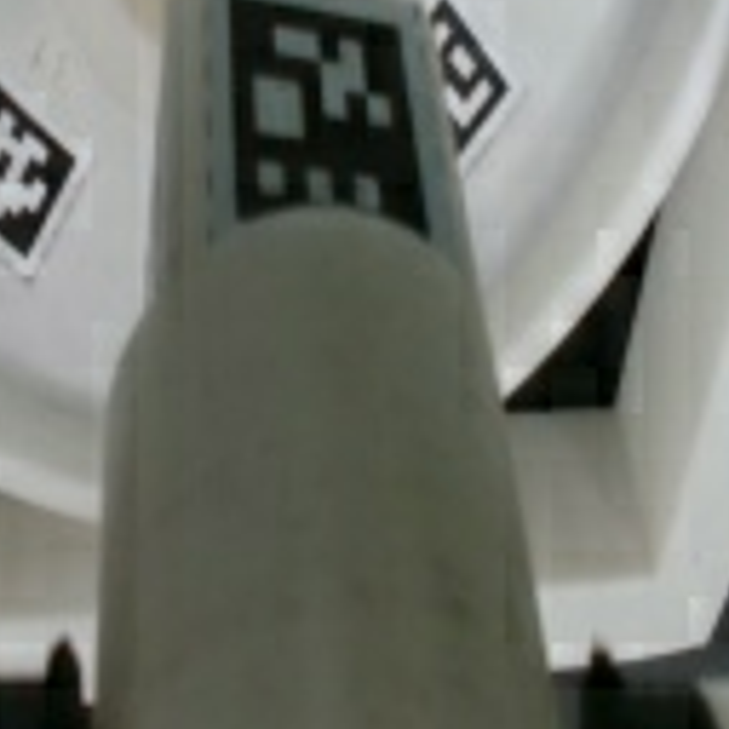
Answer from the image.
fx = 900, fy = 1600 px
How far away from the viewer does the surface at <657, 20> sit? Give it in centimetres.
18 centimetres
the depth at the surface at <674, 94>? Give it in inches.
7 inches
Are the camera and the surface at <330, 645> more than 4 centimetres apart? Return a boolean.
True
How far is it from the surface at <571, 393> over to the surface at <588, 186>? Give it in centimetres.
5 centimetres
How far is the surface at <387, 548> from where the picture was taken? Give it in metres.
0.07 metres
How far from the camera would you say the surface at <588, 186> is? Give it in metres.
0.19 metres
